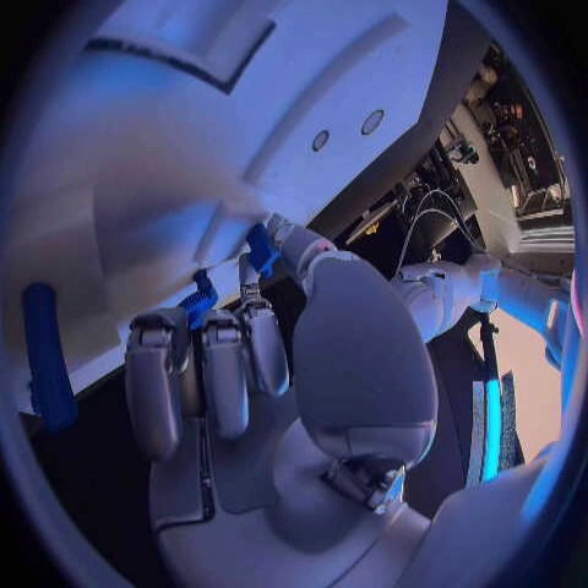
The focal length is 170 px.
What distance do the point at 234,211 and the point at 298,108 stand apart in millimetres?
64

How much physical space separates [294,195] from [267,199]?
2.9 cm

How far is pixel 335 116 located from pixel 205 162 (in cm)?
7.4

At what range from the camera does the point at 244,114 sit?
0.050 metres

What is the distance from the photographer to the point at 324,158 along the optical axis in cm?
10.7

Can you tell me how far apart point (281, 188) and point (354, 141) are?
0.070 meters

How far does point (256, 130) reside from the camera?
0.197ft

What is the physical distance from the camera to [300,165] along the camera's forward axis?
3.94 inches

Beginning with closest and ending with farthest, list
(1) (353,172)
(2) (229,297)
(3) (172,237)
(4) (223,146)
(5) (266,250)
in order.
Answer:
(4) (223,146)
(3) (172,237)
(5) (266,250)
(1) (353,172)
(2) (229,297)

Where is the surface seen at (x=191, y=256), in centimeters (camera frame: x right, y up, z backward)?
(-7.3, 2.1, -11.0)

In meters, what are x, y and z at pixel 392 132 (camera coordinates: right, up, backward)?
(0.108, 0.133, -0.121)

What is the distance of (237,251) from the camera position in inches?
5.99

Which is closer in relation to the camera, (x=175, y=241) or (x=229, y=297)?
(x=175, y=241)

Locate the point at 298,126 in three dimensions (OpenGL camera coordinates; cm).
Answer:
(0.5, 6.8, -6.8)

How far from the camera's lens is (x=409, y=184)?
88.4 centimetres

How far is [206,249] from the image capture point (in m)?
0.114

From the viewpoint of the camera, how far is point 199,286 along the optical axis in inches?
5.30

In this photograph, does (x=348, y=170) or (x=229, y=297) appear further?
(x=229, y=297)

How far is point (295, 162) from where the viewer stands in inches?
3.70

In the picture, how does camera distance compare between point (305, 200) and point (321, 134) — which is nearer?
point (321, 134)

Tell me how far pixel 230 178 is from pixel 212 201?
0.050ft

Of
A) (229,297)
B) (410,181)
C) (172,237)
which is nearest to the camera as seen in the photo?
(172,237)
